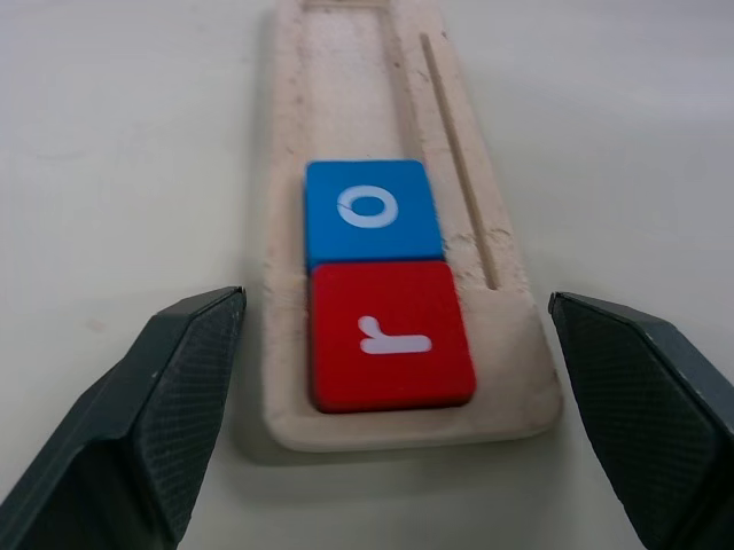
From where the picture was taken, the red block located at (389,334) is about 9 centimeters away.
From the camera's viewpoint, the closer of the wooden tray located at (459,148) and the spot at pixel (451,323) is the spot at pixel (451,323).
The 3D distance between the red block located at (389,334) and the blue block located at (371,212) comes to 3 centimeters.
